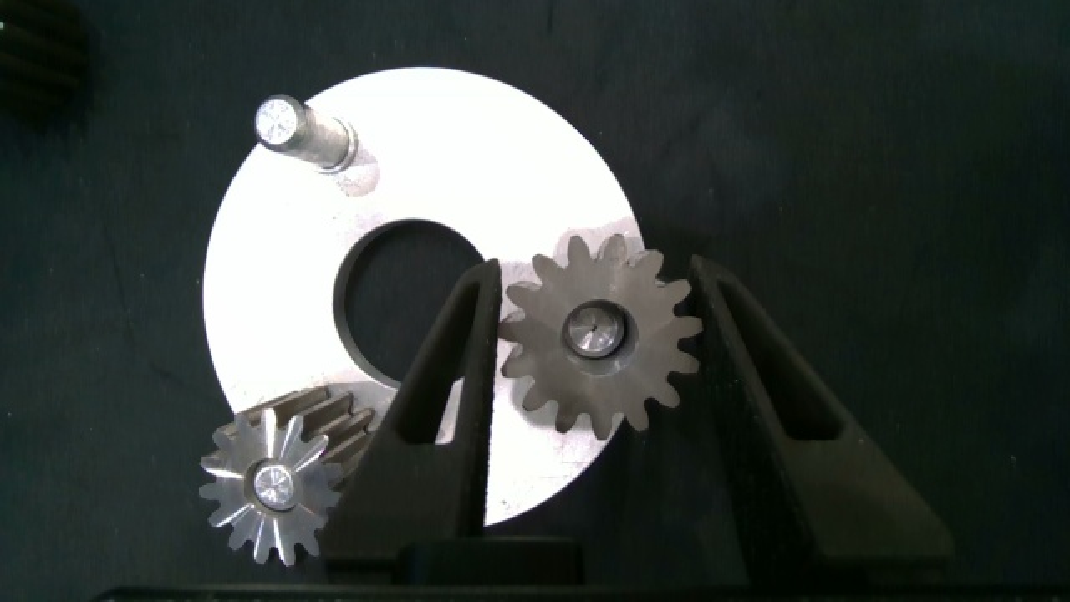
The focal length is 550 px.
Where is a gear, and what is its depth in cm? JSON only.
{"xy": [599, 331], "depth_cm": 12.2}
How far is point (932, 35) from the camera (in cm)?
14.3
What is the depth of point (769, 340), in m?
0.095
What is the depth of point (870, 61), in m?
0.146
